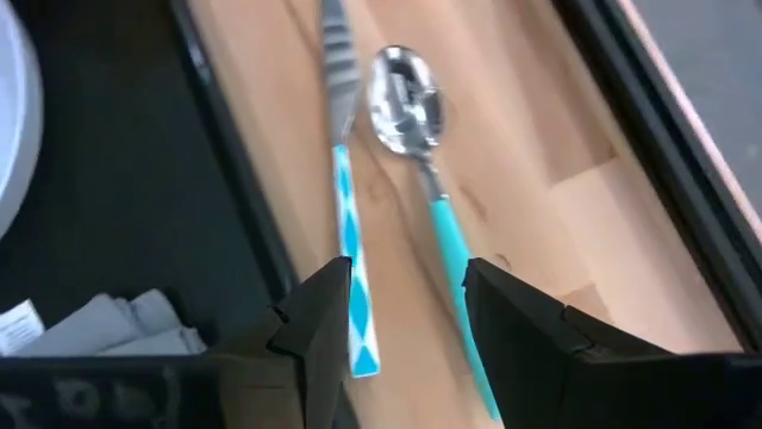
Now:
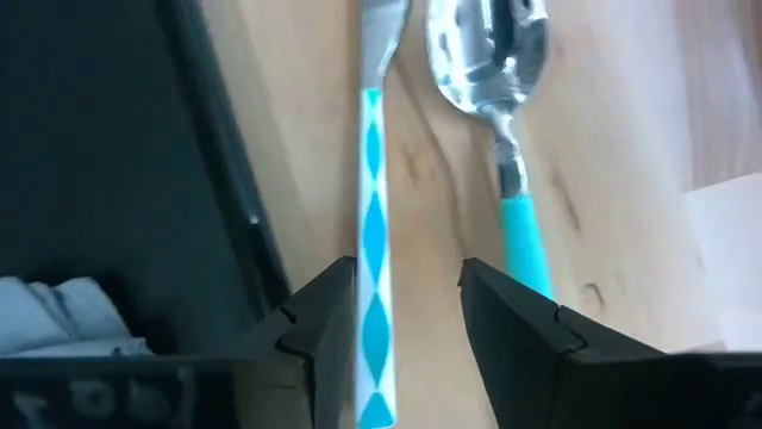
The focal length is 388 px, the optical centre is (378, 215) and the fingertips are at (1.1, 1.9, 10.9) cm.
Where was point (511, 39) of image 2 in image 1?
[418, 105]
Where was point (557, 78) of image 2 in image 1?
[456, 126]
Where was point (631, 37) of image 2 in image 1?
[496, 99]
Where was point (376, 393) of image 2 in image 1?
[364, 346]
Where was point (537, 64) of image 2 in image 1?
[439, 120]
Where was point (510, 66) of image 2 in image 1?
[422, 121]
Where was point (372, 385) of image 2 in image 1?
[359, 340]
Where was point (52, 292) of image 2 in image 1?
[129, 305]
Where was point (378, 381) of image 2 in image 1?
[363, 337]
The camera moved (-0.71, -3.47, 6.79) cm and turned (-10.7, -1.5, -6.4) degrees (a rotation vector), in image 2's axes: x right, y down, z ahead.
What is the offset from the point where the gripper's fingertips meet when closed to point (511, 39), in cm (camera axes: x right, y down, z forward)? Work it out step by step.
Match in image 1: (418, 105)
Lens distortion: small
Corrected for the turn = (418, 105) rotated by (10.7, 1.5, 6.4) degrees = (449, 27)
Parallax in x = 449 - 511 = -62 px
Pixels from centre = 449 - 378 = 71 px
Depth = (focal length · move right - pixels from centre · move ahead) / parallax = (388 · (-0.71) - 71 · 6.79) / (-62) = (-275.48 - 482.09) / (-62) = -757.57 / (-62) = 12.2 cm
Right of the camera = (x - centre x) · depth / focal length = (511 - 378) · 12.2 / 388 = 4.2 cm
Down from the camera = (y - centre y) · depth / focal length = (39 - 215) · 12.2 / 388 = -5.5 cm
From the fingertips = (right, down, depth) - fingertips = (4.2, -5.5, 12.2) - (1.1, 1.9, 10.9) = (3.1, -7.4, 1.3) cm
Between the fingers? no
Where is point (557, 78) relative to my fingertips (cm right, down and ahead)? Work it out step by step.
Match in image 1: (456, 126)
Lens distortion: small
Corrected for the turn = (456, 126) rotated by (10.7, 1.5, 6.4) degrees = (486, 55)
Parallax in x = 486 - 557 = -71 px
Pixels from centre = 486 - 378 = 108 px
Depth = (focal length · move right - pixels from centre · move ahead) / parallax = (388 · (-0.71) - 108 · 6.79) / (-71) = (-275.48 - 733.32) / (-71) = -1008.8 / (-71) = 14.2 cm
Right of the camera = (x - centre x) · depth / focal length = (557 - 378) · 14.2 / 388 = 6.6 cm
Down from the camera = (y - centre y) · depth / focal length = (78 - 215) · 14.2 / 388 = -5.0 cm
From the fingertips = (right, down, depth) - fingertips = (6.6, -5.0, 14.2) - (1.1, 1.9, 10.9) = (5.5, -6.9, 3.3) cm
Between the fingers? no
